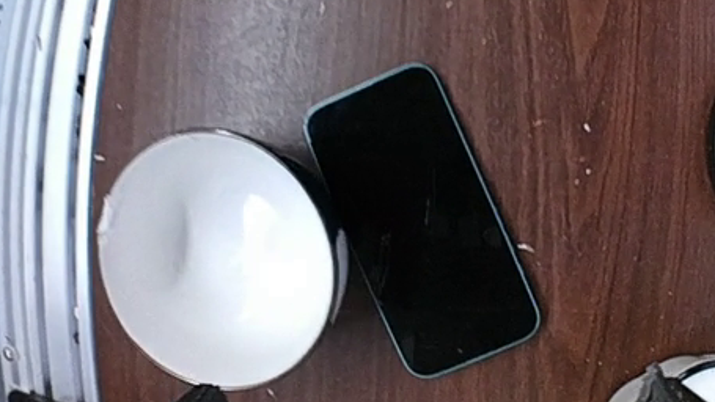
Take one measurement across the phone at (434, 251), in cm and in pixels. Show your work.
True size ≈ 14.8 cm
Edge pixels: (361, 84), (481, 359)
Size in the image = √((481 − 361)² + (359 − 84)²) = 300 px
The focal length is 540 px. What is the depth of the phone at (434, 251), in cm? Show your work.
Depth = focal length × true size ÷ size in the image = 540 × 14.8 ÷ 300 = 26.6 cm
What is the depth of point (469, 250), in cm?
25.1
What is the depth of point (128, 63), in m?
0.275
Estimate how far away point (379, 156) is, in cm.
25.7
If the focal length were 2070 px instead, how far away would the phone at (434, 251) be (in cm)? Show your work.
Depth = focal length × true size ÷ size in the image = 2070 × 14.8 ÷ 300 = 102.1 cm
